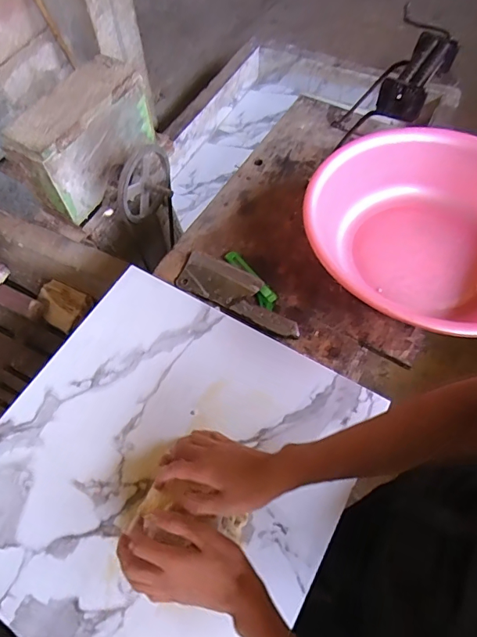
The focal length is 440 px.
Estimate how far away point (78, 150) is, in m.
1.02
